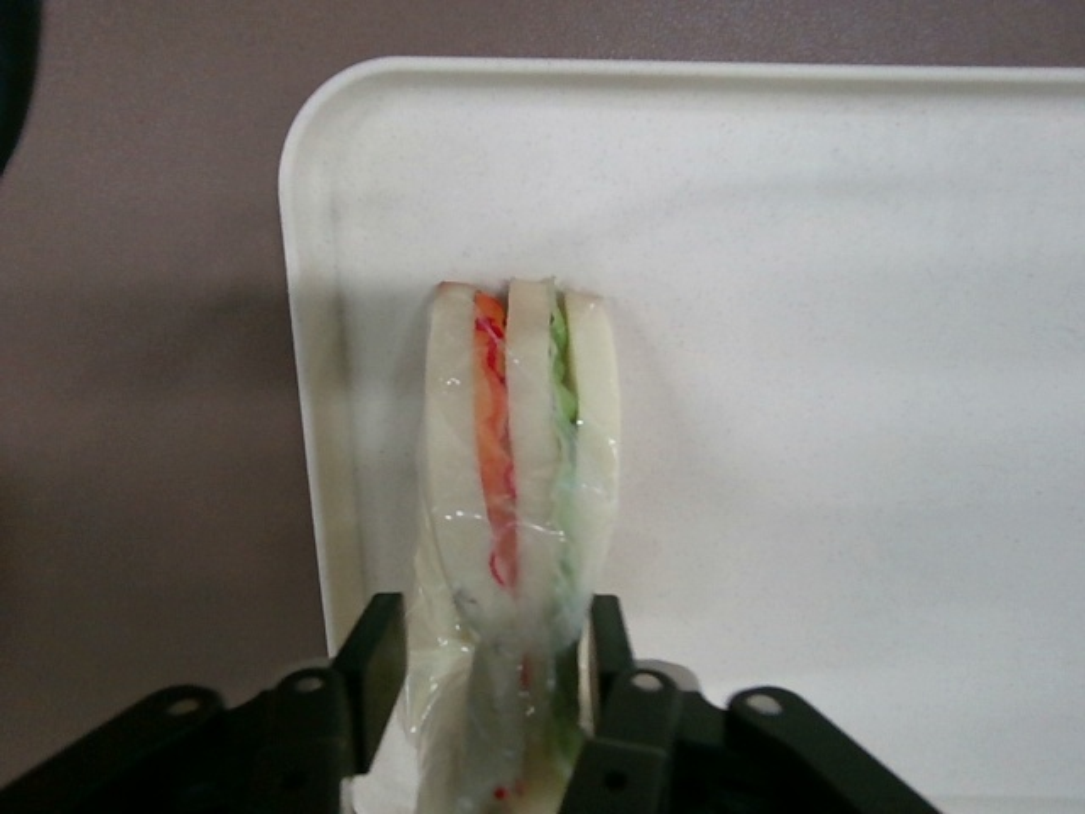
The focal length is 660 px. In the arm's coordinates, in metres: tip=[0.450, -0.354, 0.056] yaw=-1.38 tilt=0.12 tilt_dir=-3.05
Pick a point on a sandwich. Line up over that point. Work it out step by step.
Sandwich: pixel (517, 492)
Where the gripper would land: (498, 626)
Offset right in the image ~ 0.006 m
Offset up in the image ~ 0.038 m
Image right, in the arm's axes = (cos(yaw), sin(yaw)) = (cos(-1.38), sin(-1.38)) = (0.190, -0.982)
Image up, in the arm's axes = (-sin(yaw), cos(yaw)) = (0.982, 0.190)
Move = offset right * image right + offset up * image up = 0.006 * (0.190, -0.982) + 0.038 * (0.982, 0.190) = (0.038, 0.001) m
Goal = tip + move = (0.450, -0.354) + (0.038, 0.001) = (0.488, -0.353) m
Length of the move = sqrt(0.038**2 + 0.001**2) = 0.038 m
Lined up before moving (within 0.02 m)? 0.038 >= 0.02, so no
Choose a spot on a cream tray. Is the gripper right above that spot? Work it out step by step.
Cream tray: pixel (814, 306)
Where the gripper would land: (498, 626)
Offset right in the image ~ 0.090 m
Offset up in the image ~ 0.072 m
Image right, in the arm's axes = (cos(yaw), sin(yaw)) = (cos(-1.38), sin(-1.38)) = (0.190, -0.982)
Image up, in the arm's axes = (-sin(yaw), cos(yaw)) = (0.982, 0.190)
Move = offset right * image right + offset up * image up = 0.090 * (0.190, -0.982) + 0.072 * (0.982, 0.190) = (0.088, -0.075) m
Goal = tip + move = (0.450, -0.354) + (0.088, -0.075) = (0.538, -0.429) m
Length of the move = sqrt(0.088**2 + (-0.075)**2) = 0.116 m
Lined up (within 0.02 m)? 0.116 >= 0.02, so no
